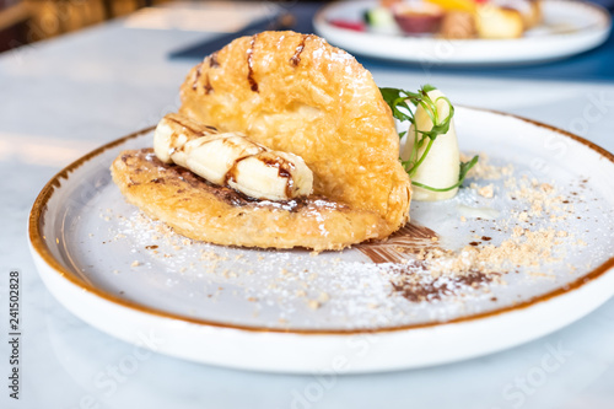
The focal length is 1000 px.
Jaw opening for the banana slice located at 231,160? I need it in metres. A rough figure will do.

Around 0.02 metres across.

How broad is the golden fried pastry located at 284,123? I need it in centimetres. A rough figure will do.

Looks like 11 centimetres.

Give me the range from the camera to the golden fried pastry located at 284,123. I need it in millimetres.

The depth is 419 millimetres.

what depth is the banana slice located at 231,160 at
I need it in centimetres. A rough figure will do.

Depth: 39 centimetres.

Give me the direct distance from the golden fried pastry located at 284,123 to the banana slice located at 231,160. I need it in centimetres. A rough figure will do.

About 4 centimetres.

